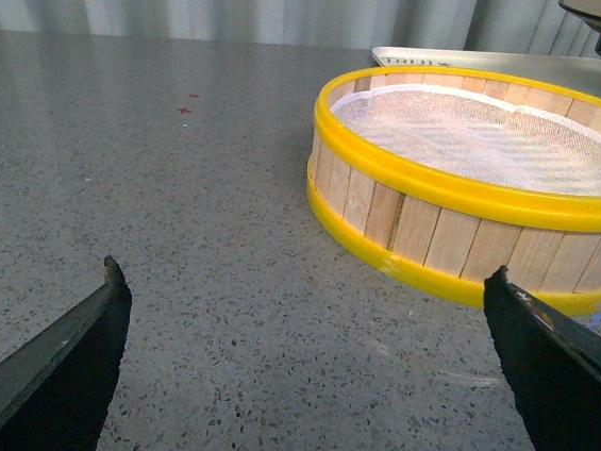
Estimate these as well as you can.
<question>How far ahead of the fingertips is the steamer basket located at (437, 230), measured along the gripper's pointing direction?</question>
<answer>3.6in ahead.</answer>
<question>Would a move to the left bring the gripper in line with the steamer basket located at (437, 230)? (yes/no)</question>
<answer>no</answer>
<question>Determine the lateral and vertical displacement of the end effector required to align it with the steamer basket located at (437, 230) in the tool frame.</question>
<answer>It's 2.9in right and 1.8in down.</answer>
